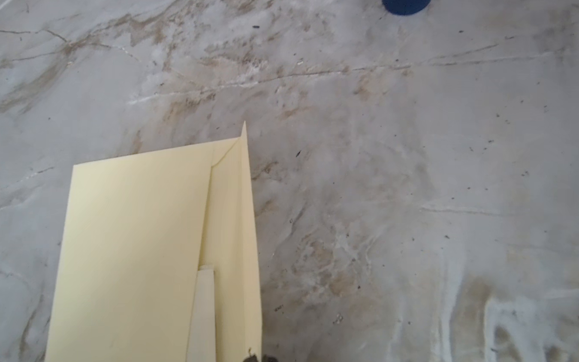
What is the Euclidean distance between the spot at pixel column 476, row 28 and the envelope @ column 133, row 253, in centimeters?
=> 20.8 cm
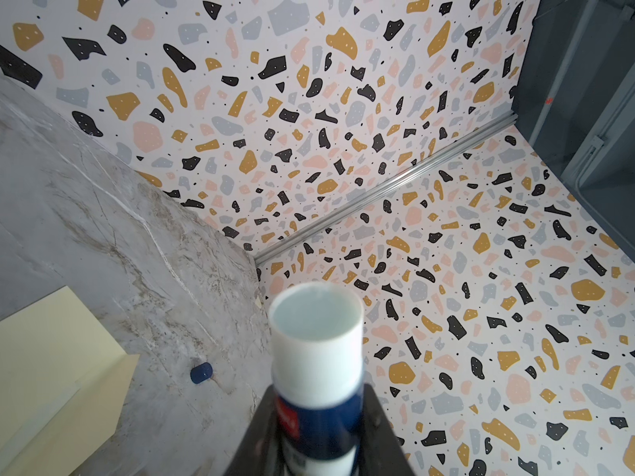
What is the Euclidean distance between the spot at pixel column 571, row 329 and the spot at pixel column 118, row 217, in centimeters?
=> 98.8 cm
